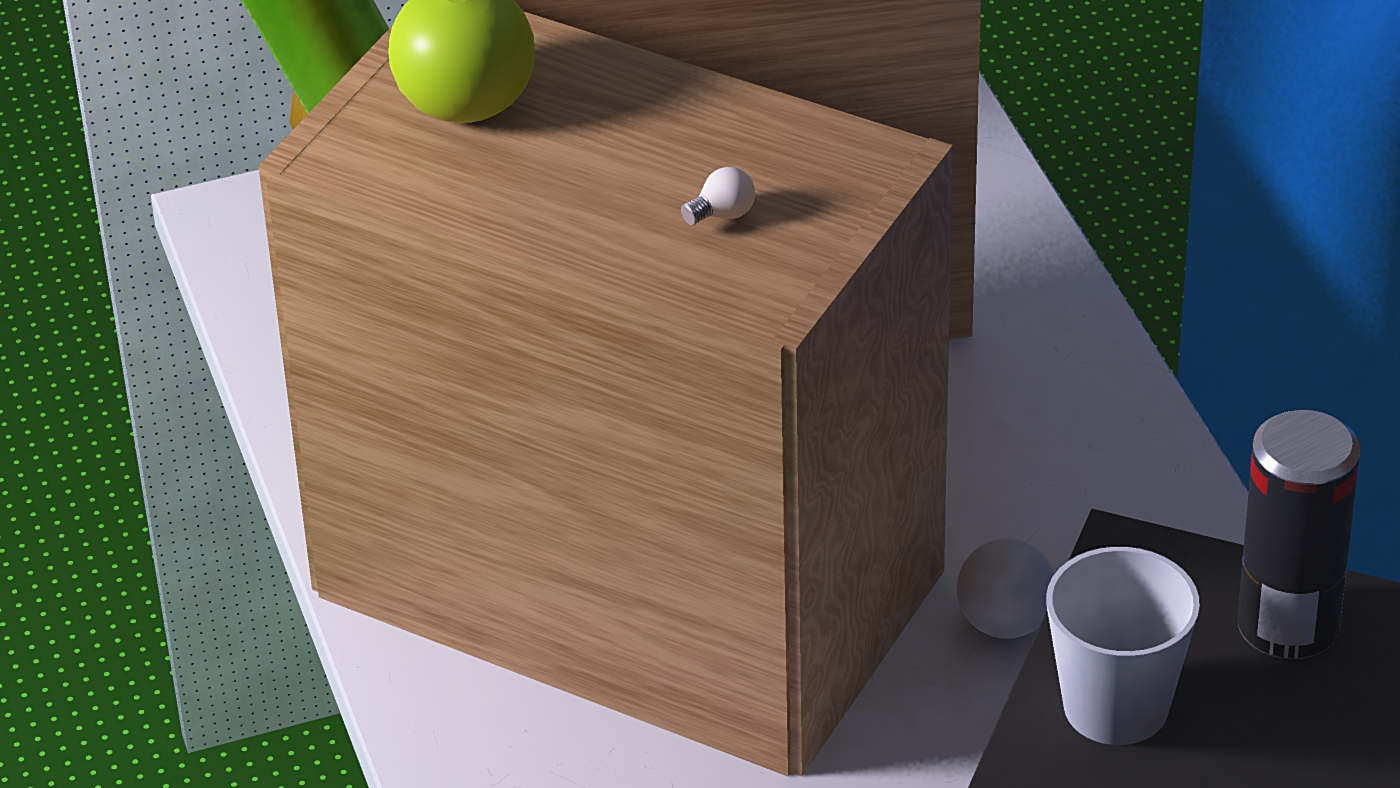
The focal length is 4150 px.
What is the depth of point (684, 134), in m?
2.201
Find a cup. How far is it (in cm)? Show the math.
Pixel: (1120, 640)
Edges: (1113, 547), (1145, 738)
Size in the image = sqrt((1145 - 1113)^2 + (738 - 547)^2) = 194 px
True size: about 9.8 cm
Depth = focal length * true size / size in the image = 4150 * 9.8 / 194 = 209.6 cm
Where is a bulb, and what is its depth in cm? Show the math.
Pixel: (721, 196)
Edges: (705, 218), (746, 174)
Size in the image = sqrt((746 - 705)^2 + (218 - 174)^2) = 60 px
True size: about 3.1 cm
Depth = focal length * true size / size in the image = 4150 * 3.1 / 60 = 214.4 cm
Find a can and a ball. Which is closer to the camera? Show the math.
Can: at (1297, 533), depth: about 207.8 cm
Ball: at (1005, 588), depth: about 232.3 cm
Compare the depths: 207.8 < 232.3
Closer: can
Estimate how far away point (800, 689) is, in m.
2.241
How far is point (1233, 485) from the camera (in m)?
2.449
